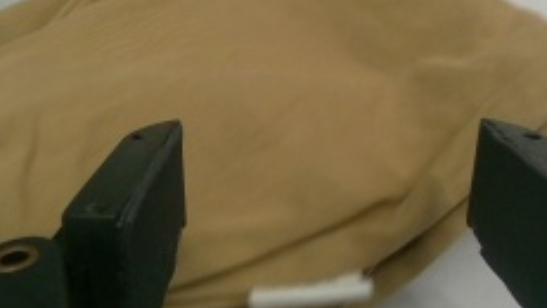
Query: Depth-wise, which is further back, pixel (107, 188) or the spot located at (311, 294)?
Result: That would be the spot located at (311, 294).
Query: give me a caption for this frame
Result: Open black gripper jaws over a rumpled piece of tan fabric.
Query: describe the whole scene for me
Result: A wrinkled tan cloth fills most of the view, lying on a pale surface. Two black gripper fingers reach in from the left and right sides, and a small white strip sits near the bottom edge. The image is a bit blurry.
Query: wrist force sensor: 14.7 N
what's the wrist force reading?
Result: 14.7 N
Query: I'm trying to figure out how much farther back pixel (15, 31) is than pixel (377, 302). Any idea?
Result: Roughly 6.6 centimetres.
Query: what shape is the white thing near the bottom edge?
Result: It's a short, narrow strip, roughly rectangular.
Query: Depth estimate for pixel (245, 200), please.
Result: I'd say 13.8 centimetres.
